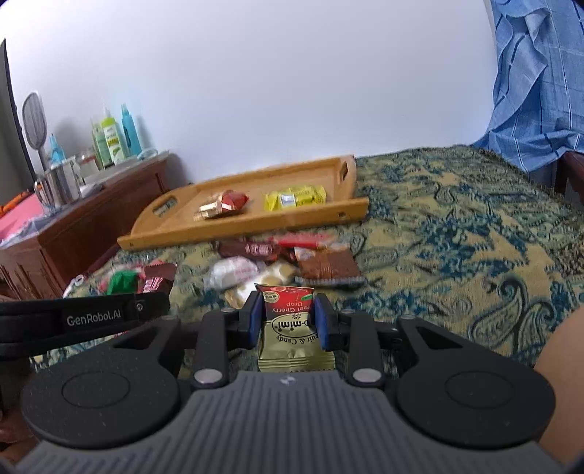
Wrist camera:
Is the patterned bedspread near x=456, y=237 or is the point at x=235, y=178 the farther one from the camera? the point at x=235, y=178
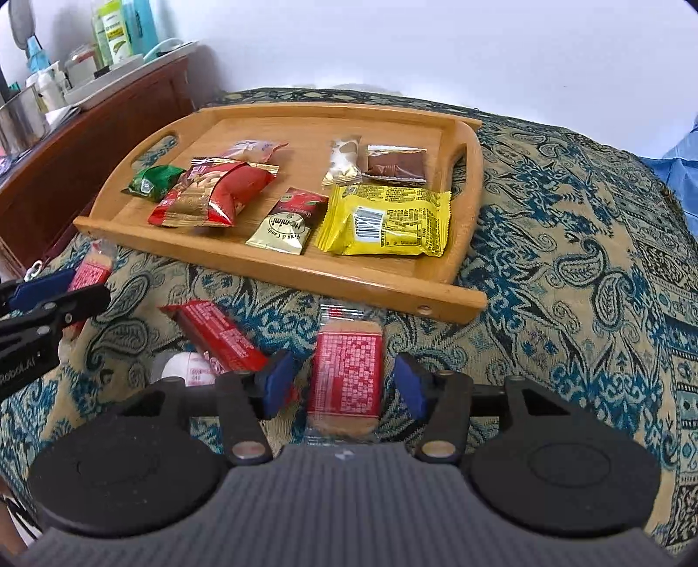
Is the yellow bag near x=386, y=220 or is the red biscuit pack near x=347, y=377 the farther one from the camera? the yellow bag
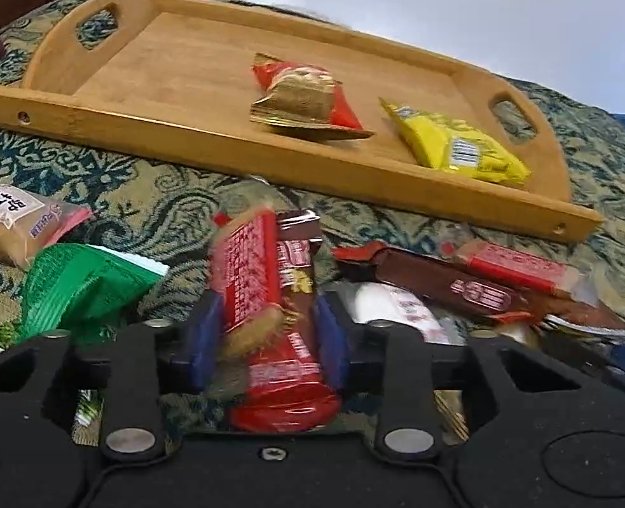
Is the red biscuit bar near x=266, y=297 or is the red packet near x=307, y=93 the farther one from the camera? the red packet
